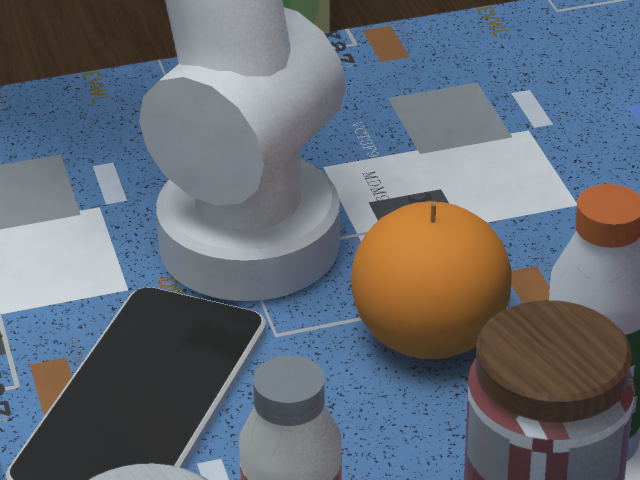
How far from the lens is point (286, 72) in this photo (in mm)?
1023

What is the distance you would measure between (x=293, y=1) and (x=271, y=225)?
1.744m

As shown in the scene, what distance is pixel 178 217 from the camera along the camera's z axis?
1072mm

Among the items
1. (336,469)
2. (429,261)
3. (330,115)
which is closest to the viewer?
(336,469)

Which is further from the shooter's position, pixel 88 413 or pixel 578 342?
pixel 88 413

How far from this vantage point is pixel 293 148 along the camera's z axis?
103.5 cm

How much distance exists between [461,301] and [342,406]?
0.263 feet

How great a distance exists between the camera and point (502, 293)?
39.52 inches

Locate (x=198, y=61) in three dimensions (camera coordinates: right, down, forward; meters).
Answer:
(-0.060, -0.089, 1.008)

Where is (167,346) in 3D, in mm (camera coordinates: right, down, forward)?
(-77, 54, 1031)

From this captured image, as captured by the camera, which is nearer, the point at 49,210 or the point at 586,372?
the point at 586,372

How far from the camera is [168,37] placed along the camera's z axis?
2.976 metres

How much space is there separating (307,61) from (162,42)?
195.3 cm

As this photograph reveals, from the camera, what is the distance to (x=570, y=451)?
0.815 meters

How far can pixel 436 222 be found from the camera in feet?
3.284

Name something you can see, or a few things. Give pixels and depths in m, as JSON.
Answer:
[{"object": "bottle", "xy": [290, 425], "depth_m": 0.847}]

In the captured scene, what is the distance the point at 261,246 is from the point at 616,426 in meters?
0.285

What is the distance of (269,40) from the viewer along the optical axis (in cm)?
100.8
